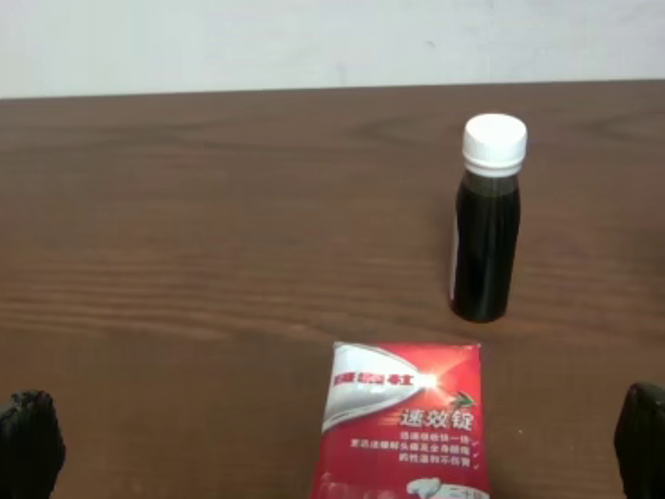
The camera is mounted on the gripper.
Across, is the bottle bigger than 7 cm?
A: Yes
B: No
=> B
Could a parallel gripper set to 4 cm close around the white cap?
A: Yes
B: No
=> A
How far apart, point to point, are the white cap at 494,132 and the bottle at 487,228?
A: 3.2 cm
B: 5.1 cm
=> B
